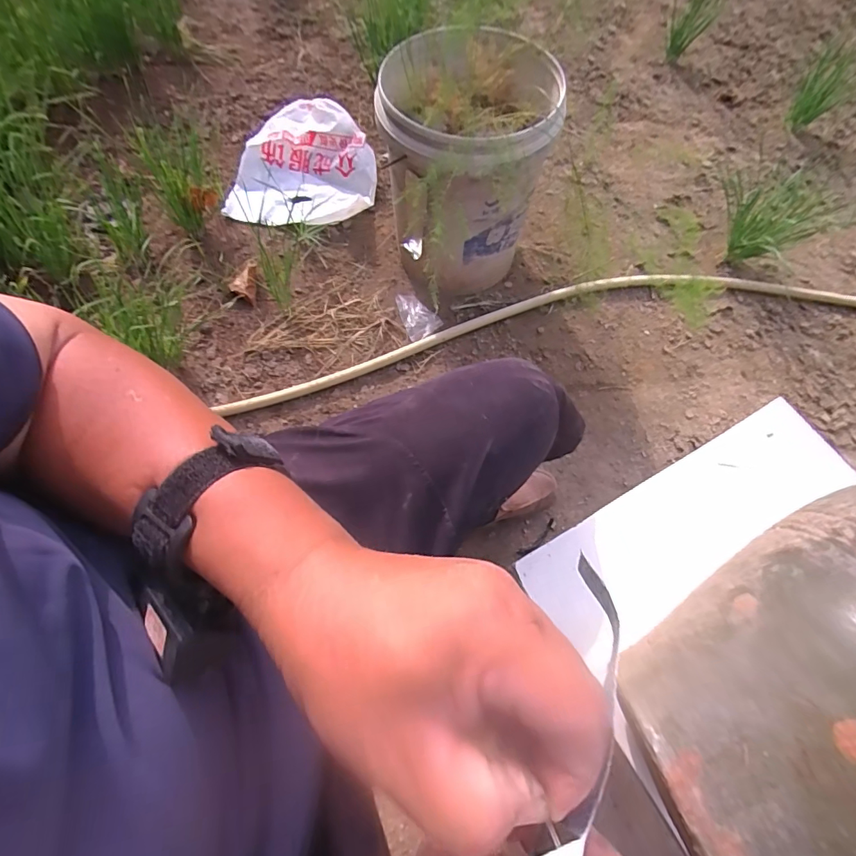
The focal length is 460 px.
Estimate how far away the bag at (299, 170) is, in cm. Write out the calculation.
Edge pixels: (226, 198), (375, 197)
Physical size ~ 36.3 cm
Size in pixels = sqrt((375 - 226)**2 + (198 - 197)**2) = 149 px
Distance from the camera = focal length * physical size / size in pixels = 460 * 36.3 / 149 = 112.1 cm
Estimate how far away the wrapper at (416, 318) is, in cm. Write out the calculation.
Edge pixels: (399, 294), (417, 341)
Physical size ~ 10.7 cm
Size in pixels = sqrt((417 - 399)**2 + (341 - 294)**2) = 50 px
Distance from the camera = focal length * physical size / size in pixels = 460 * 10.7 / 50 = 98.4 cm
